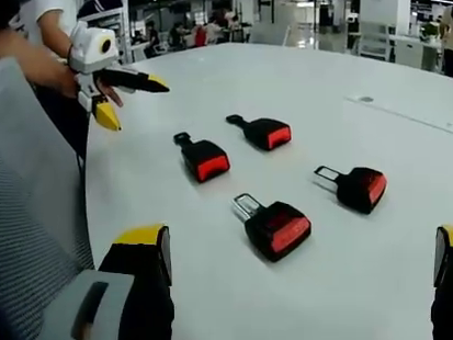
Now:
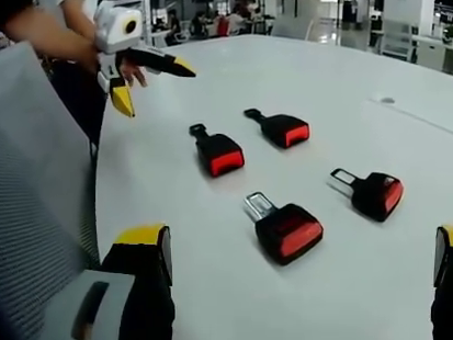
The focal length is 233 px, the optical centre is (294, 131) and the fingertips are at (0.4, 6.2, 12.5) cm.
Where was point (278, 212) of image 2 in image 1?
[265, 210]
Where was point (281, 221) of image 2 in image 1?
[269, 218]
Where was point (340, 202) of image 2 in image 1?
[325, 197]
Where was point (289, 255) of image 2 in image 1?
[279, 251]
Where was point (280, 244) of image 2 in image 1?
[271, 241]
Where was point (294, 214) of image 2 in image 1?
[282, 211]
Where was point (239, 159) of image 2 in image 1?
[225, 163]
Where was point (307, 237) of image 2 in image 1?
[296, 232]
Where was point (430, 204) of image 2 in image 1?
[415, 196]
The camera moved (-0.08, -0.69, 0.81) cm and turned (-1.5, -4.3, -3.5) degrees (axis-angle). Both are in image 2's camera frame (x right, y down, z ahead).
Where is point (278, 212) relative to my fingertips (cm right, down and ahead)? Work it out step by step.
In image 1: (265, 210)
Lens distortion: too large to triangulate
Estimated depth ≈ 21.6 cm
Right of the camera ≈ -1.6 cm
Down from the camera ≈ 7.8 cm
From the fingertips = (right, down, depth) − fingertips = (-1.6, 7.8, 21.6) − (0.4, 6.2, 12.5) = (-2.0, 1.6, 9.1) cm
Would the fingertips close on that exact spot? no
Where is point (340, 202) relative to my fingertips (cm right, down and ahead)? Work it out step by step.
In image 1: (325, 197)
Lens distortion: small
Corrected for the turn = (325, 197) rotated by (1.5, 4.3, 3.5) degrees = (339, 194)
Shift in y = 194 − 202 = -8 px, too small to triangulate
Estimated depth ≈ 26.5 cm
Right of the camera ≈ 5.5 cm
Down from the camera ≈ 8.4 cm
From the fingertips = (right, down, depth) − fingertips = (5.5, 8.4, 26.5) − (0.4, 6.2, 12.5) = (5.1, 2.2, 14.0) cm
Would the fingertips close on that exact spot? no
